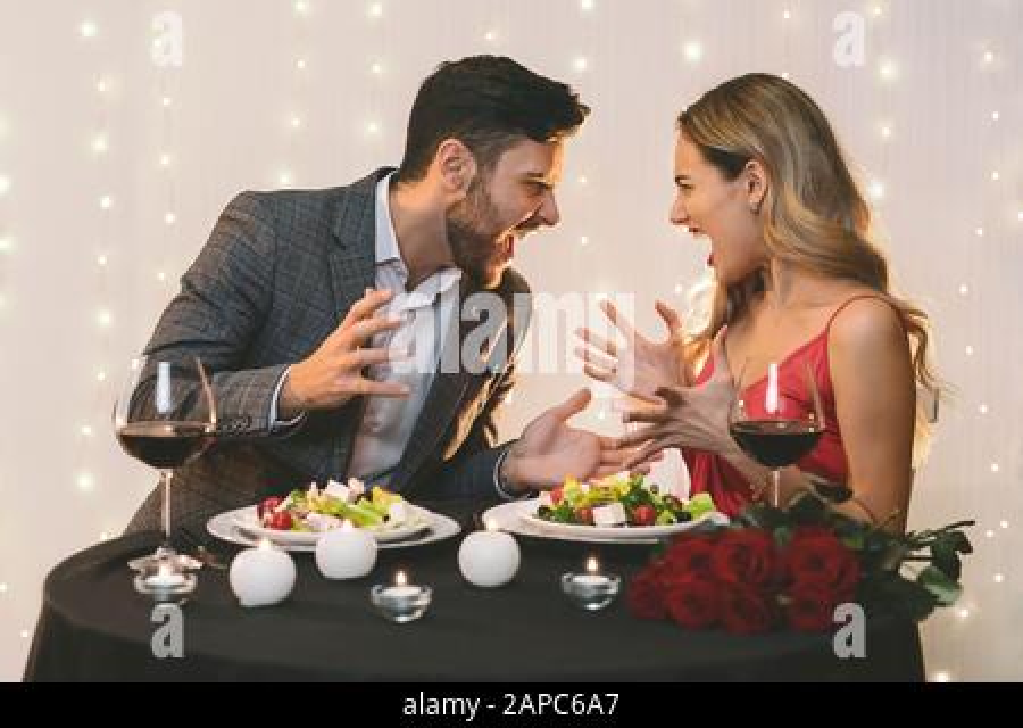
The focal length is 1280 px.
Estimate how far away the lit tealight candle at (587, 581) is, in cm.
136.1
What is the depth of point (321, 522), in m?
1.598
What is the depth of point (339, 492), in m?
1.665
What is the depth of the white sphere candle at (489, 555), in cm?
145.9
